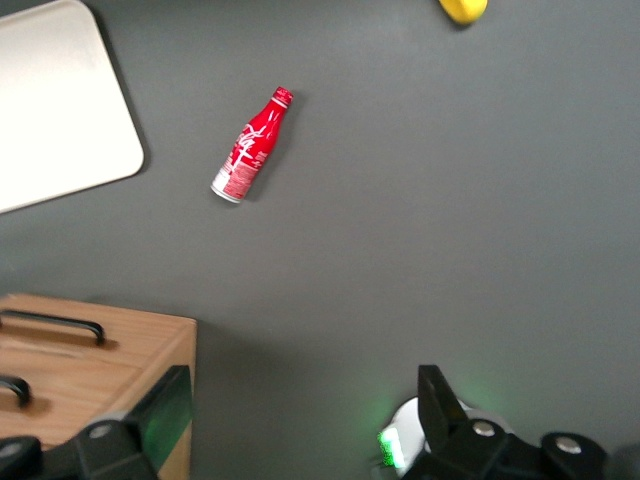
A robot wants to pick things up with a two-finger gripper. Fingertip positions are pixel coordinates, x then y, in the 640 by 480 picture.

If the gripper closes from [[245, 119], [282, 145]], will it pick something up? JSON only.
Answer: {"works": true}

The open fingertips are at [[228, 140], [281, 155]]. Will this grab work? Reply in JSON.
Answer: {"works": true}

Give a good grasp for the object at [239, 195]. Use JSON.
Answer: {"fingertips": [[237, 132], [276, 157]]}

